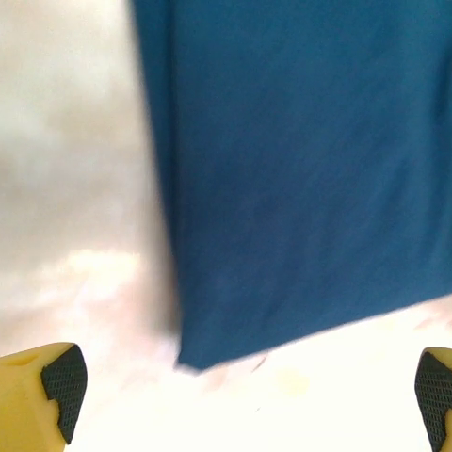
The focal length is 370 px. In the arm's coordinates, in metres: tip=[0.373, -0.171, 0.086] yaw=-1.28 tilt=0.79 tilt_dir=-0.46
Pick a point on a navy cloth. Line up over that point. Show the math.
Navy cloth: pixel (308, 118)
Spot straight below the gripper: (156, 326)
Offset right in the image ≈ 0.066 m
Offset up in the image ≈ 0.096 m
Image right, in the arm's axes = (cos(yaw), sin(yaw)) = (cos(-1.28), sin(-1.28)) = (0.287, -0.958)
Image up, in the arm's axes = (-sin(yaw), cos(yaw)) = (0.958, 0.287)
Move = offset right × image right + offset up × image up = 0.066 × (0.287, -0.958) + 0.096 × (0.958, 0.287) = (0.111, -0.036) m
Goal = tip + move = (0.373, -0.171) + (0.111, -0.036) = (0.484, -0.207) m
Length of the move = √(0.111² + (-0.036)²) = 0.117 m
Lined up before moving (within 0.02 m)? 0.117 ≥ 0.02, so no
